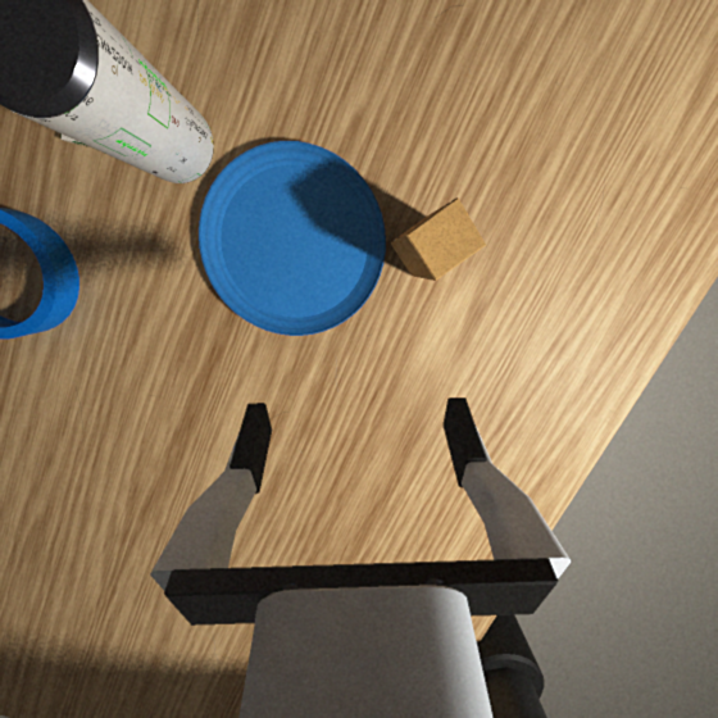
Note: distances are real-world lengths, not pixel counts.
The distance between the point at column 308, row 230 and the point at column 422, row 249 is 11.0 centimetres.
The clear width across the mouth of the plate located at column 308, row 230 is 13.5 centimetres.
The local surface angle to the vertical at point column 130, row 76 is 0 degrees.
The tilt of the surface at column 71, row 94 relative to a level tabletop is 45 degrees.
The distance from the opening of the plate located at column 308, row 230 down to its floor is 0.8 centimetres.
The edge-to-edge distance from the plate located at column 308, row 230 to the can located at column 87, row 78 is 1.1 centimetres.
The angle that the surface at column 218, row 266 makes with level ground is 28 degrees.
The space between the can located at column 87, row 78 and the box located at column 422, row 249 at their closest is 14.1 centimetres.
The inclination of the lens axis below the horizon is 76 degrees.
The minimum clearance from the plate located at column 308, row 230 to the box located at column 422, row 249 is 0.4 centimetres.
